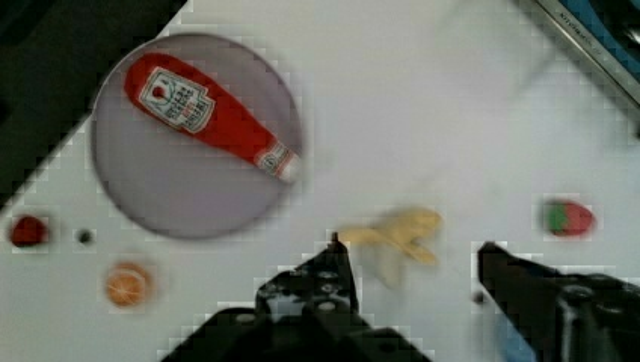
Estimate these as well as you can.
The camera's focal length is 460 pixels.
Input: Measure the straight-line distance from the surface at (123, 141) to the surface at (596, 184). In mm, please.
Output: 553 millimetres
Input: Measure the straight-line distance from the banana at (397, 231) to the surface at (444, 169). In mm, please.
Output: 91 millimetres
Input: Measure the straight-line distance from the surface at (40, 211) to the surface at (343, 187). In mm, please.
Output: 359 millimetres
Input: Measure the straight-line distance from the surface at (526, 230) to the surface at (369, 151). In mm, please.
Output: 205 millimetres
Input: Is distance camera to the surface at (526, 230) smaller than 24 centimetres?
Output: no
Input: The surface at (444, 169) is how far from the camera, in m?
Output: 0.545 metres
